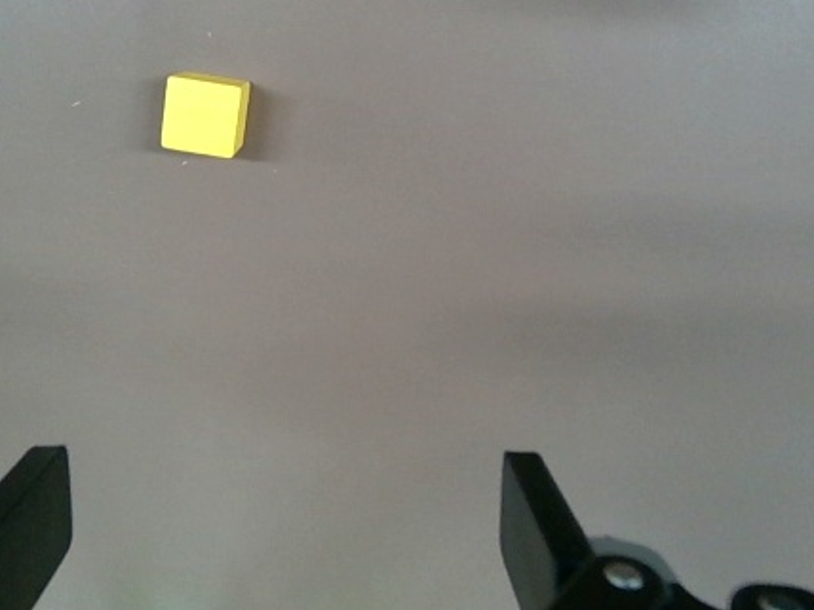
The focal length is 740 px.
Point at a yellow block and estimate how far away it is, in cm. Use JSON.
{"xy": [204, 105], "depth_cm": 49.0}
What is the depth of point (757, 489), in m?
0.607
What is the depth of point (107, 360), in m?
0.587
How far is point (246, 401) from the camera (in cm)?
59.5
